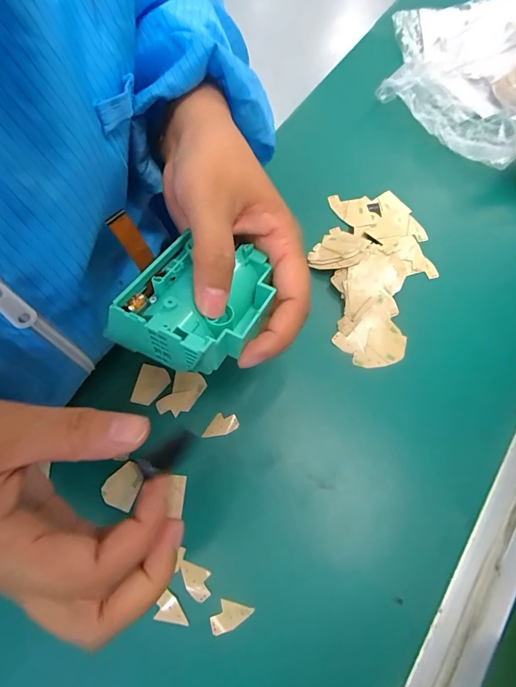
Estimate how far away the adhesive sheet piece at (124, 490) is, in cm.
25.4
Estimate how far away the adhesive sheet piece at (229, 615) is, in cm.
22.9
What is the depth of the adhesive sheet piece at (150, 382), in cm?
27.7
